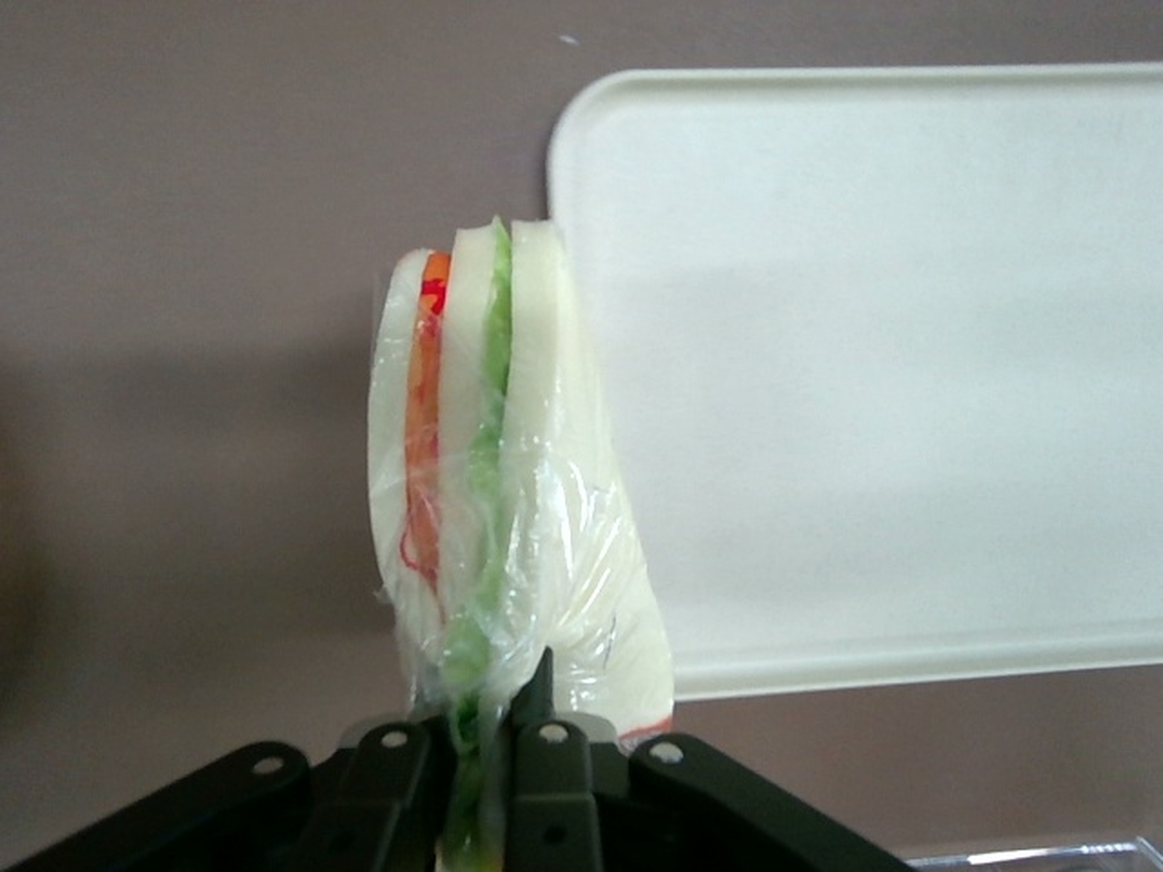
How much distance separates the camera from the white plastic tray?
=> The camera is 304 millimetres from the white plastic tray.
